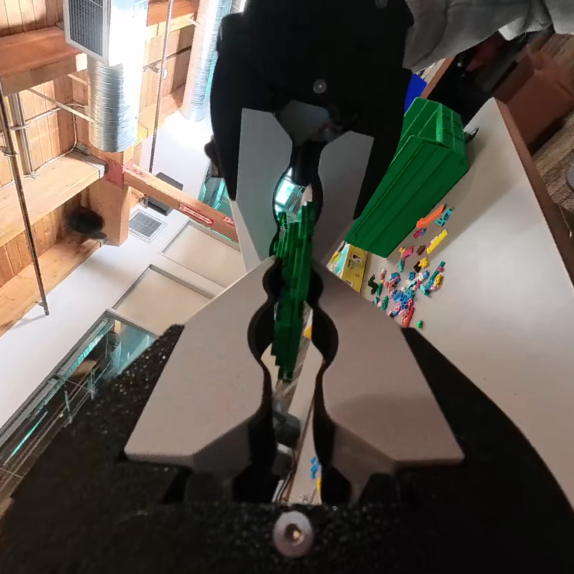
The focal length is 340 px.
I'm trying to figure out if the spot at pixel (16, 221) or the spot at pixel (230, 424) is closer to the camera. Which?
spot at pixel (230, 424)

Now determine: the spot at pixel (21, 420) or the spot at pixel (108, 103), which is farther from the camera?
spot at pixel (21, 420)

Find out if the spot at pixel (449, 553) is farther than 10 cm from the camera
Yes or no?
No

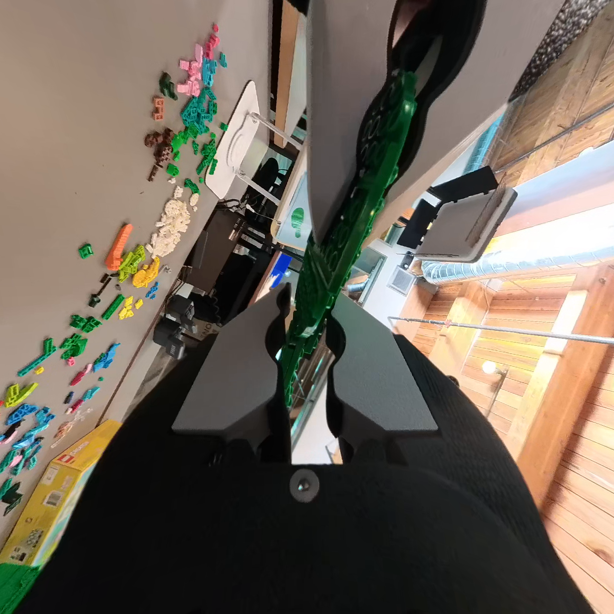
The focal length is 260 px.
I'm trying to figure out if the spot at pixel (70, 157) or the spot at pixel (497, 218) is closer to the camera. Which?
spot at pixel (70, 157)

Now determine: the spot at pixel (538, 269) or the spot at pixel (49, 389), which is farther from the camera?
spot at pixel (538, 269)

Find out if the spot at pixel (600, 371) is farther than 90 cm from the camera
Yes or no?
Yes

